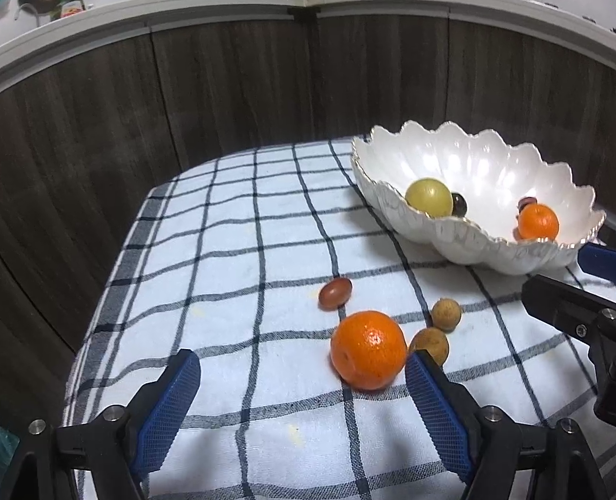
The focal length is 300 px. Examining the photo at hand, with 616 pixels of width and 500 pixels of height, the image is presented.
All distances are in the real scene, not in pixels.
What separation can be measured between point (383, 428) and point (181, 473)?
11.3cm

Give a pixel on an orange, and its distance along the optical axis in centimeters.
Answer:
[368, 349], 14.4 centimeters

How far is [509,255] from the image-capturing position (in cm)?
17.6

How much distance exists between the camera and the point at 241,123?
0.639m

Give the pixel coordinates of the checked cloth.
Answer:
[233, 243]

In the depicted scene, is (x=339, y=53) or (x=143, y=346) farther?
(x=339, y=53)

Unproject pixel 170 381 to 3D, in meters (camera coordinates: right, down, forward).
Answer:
(-0.045, 0.042, 0.083)

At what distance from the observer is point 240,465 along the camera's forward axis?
0.409 feet

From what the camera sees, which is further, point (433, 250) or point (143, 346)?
point (433, 250)

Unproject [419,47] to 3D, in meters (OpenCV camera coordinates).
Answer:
(0.249, -0.459, 0.526)

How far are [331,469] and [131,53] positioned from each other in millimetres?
610

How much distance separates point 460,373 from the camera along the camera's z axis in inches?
6.31

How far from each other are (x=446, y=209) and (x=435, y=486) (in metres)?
0.220

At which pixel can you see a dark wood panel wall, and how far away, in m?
(233, 86), 0.578 m

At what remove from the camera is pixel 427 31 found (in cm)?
49.1

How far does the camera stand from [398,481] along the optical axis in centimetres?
11.2

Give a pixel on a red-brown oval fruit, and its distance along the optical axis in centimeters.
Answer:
[335, 292], 21.2 centimeters

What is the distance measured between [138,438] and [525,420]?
0.197 meters

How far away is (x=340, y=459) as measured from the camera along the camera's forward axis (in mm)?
126

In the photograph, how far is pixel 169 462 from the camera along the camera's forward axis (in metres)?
0.121

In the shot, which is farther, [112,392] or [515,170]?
[515,170]
